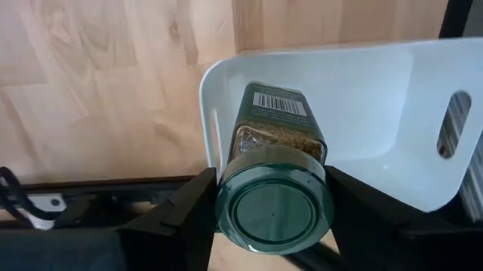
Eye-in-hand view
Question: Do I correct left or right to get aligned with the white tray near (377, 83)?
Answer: It's right for the white tray near (377, 83).

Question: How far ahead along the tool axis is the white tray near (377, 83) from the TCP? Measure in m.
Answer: About 0.144 meters.

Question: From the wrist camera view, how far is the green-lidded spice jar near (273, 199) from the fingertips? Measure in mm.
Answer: About 25 millimeters from the green-lidded spice jar near (273, 199).

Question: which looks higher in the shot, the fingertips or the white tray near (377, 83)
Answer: The white tray near (377, 83) is higher in the shot.

